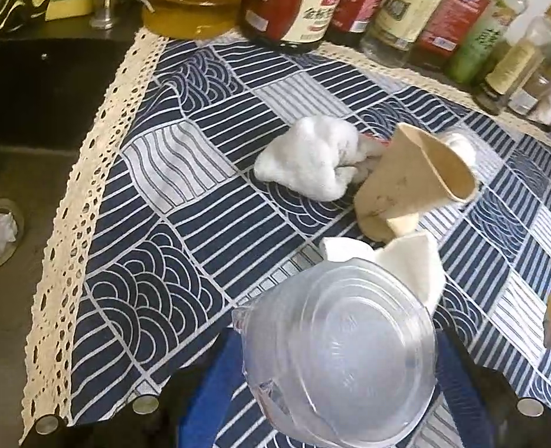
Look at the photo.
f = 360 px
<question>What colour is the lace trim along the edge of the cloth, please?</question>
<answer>The lace trim is cream.</answer>
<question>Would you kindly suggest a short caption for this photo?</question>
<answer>Clutter on a patterned cloth</answer>
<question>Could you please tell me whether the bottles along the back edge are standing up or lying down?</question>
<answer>Standing up</answer>
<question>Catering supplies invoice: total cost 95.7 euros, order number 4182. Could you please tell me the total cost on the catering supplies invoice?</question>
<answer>The total cost is 95.7 euros.</answer>
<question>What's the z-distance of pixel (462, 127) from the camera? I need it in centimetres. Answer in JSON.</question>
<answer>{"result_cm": 40.3}</answer>
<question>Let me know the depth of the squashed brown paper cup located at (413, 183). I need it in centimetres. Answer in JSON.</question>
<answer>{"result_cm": 23.0}</answer>
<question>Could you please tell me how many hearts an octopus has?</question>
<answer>Three hearts</answer>
